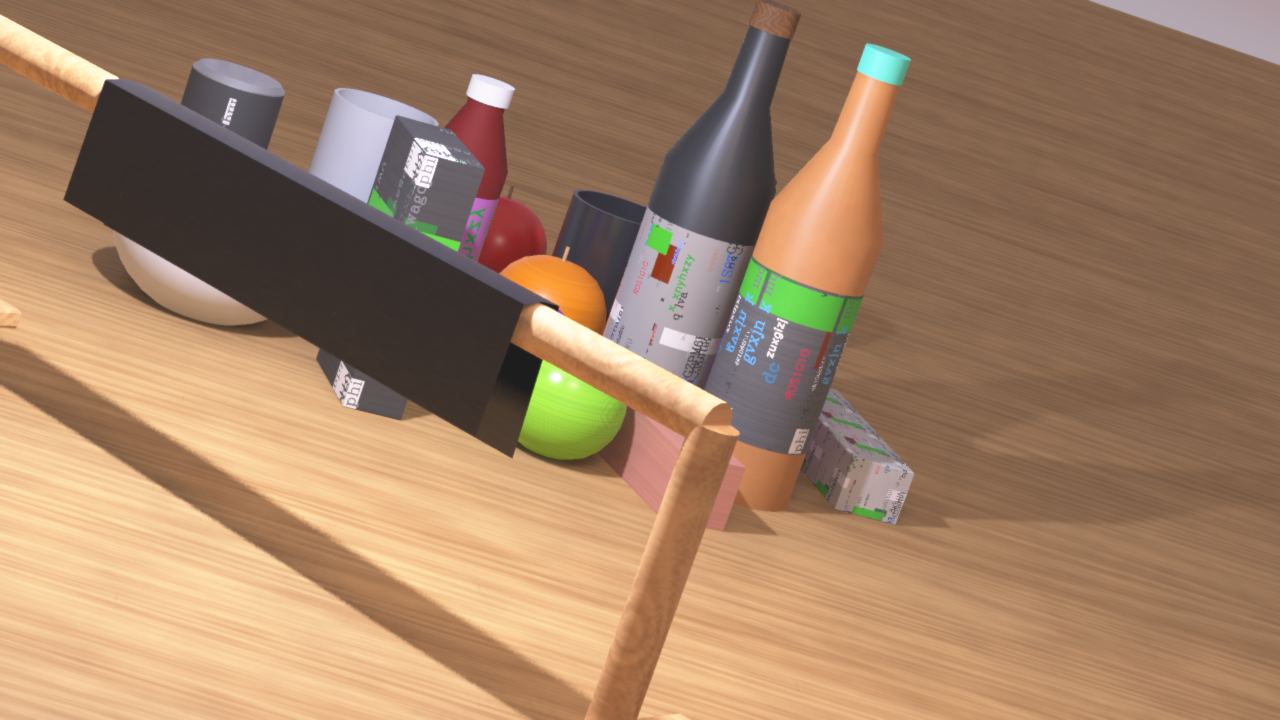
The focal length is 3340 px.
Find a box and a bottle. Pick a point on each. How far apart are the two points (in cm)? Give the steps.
Box: at (855, 464), depth ≈ 219.7 cm
Bottle: at (706, 214), depth ≈ 213.8 cm
Gap across the image ≈ 19.0 cm
Depth gap = 219.7 - 213.8 = 5.9 cm
Total distance = √(gap across the image² + depth gap²) = √(19.0² + 5.9²) = 19.9 cm
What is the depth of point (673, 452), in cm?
204.6
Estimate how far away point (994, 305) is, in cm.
312.0
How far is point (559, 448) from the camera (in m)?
2.065
